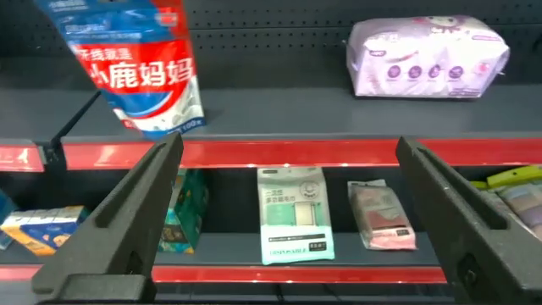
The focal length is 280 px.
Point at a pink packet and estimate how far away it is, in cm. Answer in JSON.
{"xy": [381, 216], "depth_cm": 73.9}
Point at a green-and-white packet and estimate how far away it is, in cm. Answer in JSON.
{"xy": [294, 215], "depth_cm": 71.5}
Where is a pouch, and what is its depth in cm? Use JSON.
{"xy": [135, 71], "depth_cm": 35.1}
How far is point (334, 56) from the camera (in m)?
0.605
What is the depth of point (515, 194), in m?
0.782
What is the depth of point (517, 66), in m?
0.522
